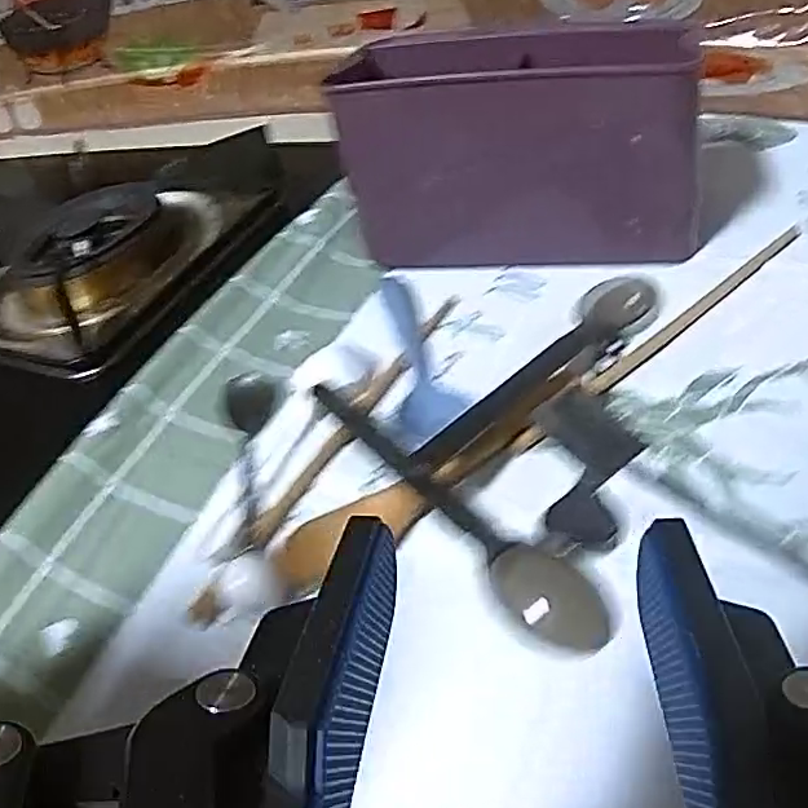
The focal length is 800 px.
Operator: In comparison to the purple holder at <551, 144>, how is the grey metal spoon at <551, 599> placed relative to the camera: closer or farther?
[1] closer [2] farther
Robot: 1
Operator: Please say which way the purple holder at <551, 144> must be moved horizontally for it to be centred in this photo.
[1] left [2] right
Robot: 1
Operator: Considering only the image's vertical axis, to reach the grey metal spoon at <551, 599>, which way does the purple holder at <551, 144> need to move?
[1] down [2] up
Robot: 1
Operator: Is the width of the purple holder at <551, 144> greater than 10 centimeters?
[1] Yes [2] No
Robot: 1
